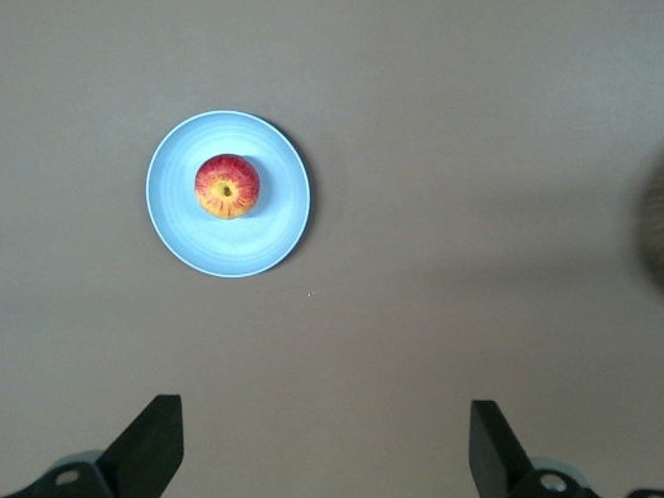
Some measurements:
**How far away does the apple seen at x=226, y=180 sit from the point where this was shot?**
around 534 millimetres

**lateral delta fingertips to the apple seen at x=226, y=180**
left 134 millimetres

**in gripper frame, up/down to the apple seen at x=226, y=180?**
up 97 millimetres

